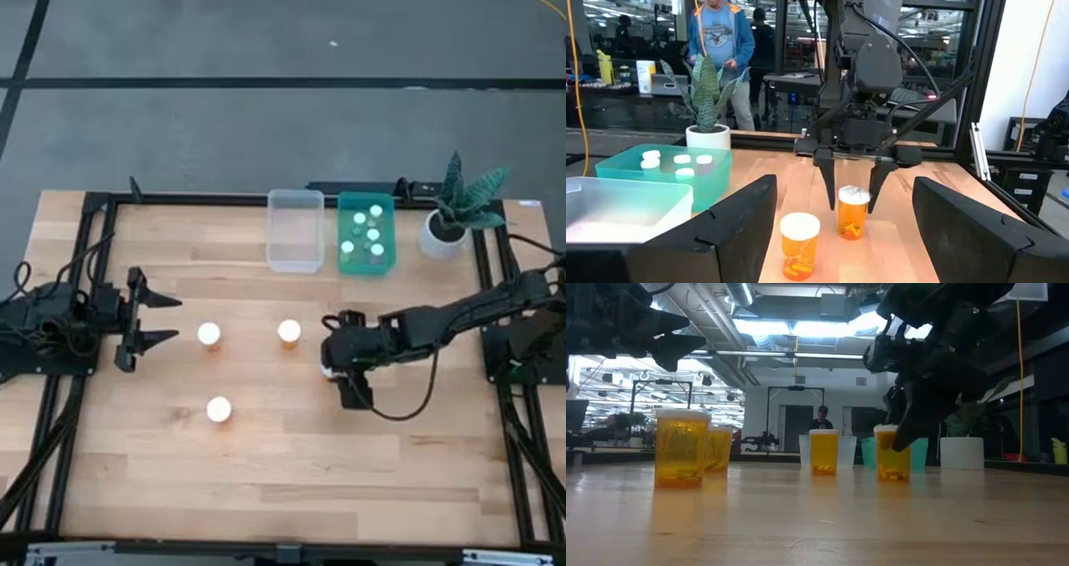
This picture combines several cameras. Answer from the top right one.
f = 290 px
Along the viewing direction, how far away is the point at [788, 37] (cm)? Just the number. 268.7
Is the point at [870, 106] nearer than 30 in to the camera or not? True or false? true
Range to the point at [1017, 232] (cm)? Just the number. 6.3
